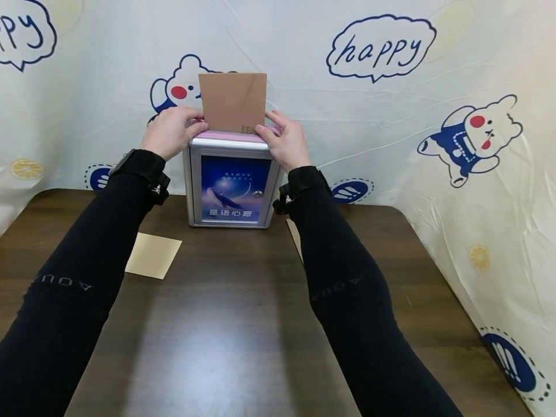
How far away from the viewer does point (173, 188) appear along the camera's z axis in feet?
2.386

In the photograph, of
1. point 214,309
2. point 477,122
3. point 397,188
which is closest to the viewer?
point 214,309

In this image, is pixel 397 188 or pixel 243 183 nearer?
pixel 243 183

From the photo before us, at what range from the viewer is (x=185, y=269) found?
57.1cm

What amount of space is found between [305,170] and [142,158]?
0.234 meters

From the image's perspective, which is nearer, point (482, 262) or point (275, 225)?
point (482, 262)

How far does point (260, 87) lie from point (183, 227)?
0.406m

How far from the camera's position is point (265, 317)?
527 mm

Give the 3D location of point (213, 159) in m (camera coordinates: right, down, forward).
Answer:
(-0.122, -0.102, 0.502)

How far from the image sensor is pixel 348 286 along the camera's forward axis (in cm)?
28.9

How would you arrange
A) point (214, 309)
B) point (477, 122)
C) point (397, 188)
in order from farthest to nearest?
point (397, 188) → point (477, 122) → point (214, 309)

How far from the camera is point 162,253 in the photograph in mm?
585

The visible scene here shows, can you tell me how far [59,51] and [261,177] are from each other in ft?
1.352

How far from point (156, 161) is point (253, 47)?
28.2 centimetres

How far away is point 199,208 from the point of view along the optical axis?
1.997ft

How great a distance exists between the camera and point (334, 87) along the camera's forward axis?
0.529m

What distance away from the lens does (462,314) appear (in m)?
0.628

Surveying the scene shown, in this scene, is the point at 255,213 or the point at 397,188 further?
the point at 397,188

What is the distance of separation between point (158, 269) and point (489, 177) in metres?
0.704

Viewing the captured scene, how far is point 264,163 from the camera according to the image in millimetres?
526

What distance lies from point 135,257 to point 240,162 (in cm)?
32.1

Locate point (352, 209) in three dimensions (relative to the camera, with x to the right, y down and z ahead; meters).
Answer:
(0.228, 0.004, 0.862)

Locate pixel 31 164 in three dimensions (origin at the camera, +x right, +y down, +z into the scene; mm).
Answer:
(-541, -107, 551)
